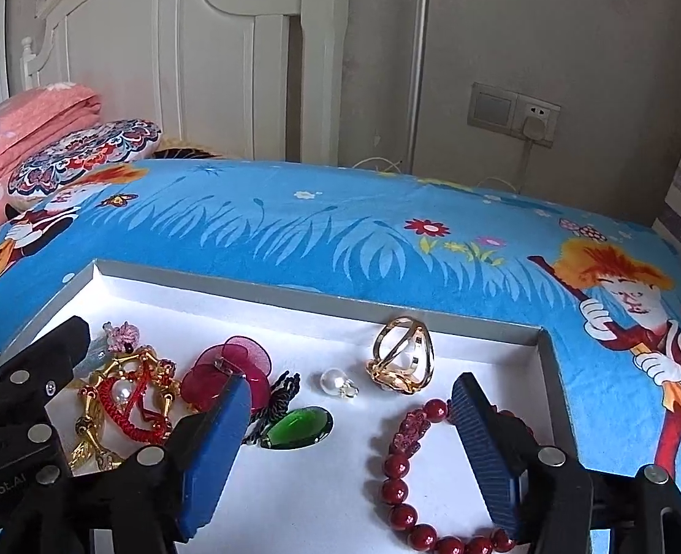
Operator: What's the camera depth reading for the spot at pixel (224, 216)? (Unit: inches) Just the number.
Robot: 13.3
Operator: Estimate the true distance between the spot at pixel (472, 477) and the spot at pixel (197, 466). (Unit: inches) Just the number.
Robot: 5.0
Operator: I want to know how far the spot at pixel (604, 205) is from the camera. (Unit: inches) Just the number.
Robot: 24.4
Operator: Say how much deeper the spot at pixel (260, 2) sits than the spot at pixel (472, 477). (Unit: inches) Just the number.
Robot: 19.1
Operator: Which lies at a shorter distance from the camera: the spot at pixel (197, 466) or the spot at pixel (76, 343)?
Robot: spot at pixel (197, 466)
Operator: How far away does the spot at pixel (532, 467) sit from the point where this was shot? (Unit: inches) Just the number.
Robot: 2.6
